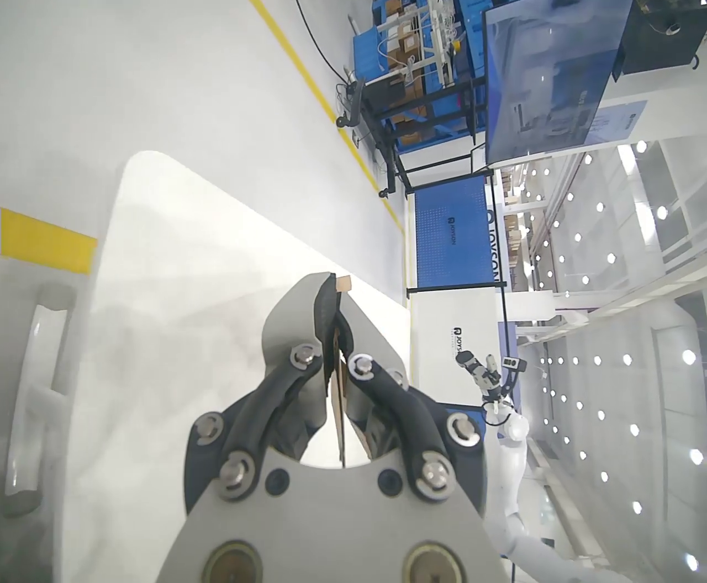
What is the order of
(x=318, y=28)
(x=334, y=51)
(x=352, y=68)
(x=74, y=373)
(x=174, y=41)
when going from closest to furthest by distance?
1. (x=74, y=373)
2. (x=174, y=41)
3. (x=318, y=28)
4. (x=334, y=51)
5. (x=352, y=68)

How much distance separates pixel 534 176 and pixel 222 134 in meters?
5.50

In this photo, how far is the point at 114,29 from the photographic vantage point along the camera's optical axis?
666mm

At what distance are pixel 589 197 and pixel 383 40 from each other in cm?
435.6

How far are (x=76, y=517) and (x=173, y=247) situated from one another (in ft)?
0.67

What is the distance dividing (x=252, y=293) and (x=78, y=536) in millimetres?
237

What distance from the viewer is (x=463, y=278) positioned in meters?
3.33

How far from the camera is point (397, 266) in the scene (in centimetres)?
326.4

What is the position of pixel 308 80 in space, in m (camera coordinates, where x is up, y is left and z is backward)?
(1.382, 0.188, -1.638)

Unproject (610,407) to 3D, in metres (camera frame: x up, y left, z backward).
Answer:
(-2.130, -5.216, -4.644)

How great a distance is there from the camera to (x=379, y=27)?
2.38 metres

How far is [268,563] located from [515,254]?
6263 mm

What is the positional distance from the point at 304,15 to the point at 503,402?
2440 mm

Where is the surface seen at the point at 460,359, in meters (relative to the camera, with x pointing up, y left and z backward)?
(-0.202, -0.393, -0.840)

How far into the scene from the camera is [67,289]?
0.58 m

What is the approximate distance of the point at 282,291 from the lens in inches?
13.99

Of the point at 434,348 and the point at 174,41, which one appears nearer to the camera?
the point at 174,41

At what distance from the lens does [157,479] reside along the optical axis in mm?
200

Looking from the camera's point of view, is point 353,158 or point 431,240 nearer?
point 353,158

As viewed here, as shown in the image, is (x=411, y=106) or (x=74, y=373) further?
(x=411, y=106)

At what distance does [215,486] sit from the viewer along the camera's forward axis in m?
0.06

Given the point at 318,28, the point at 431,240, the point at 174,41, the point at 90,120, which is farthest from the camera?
the point at 431,240

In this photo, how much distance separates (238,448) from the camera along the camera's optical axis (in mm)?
62
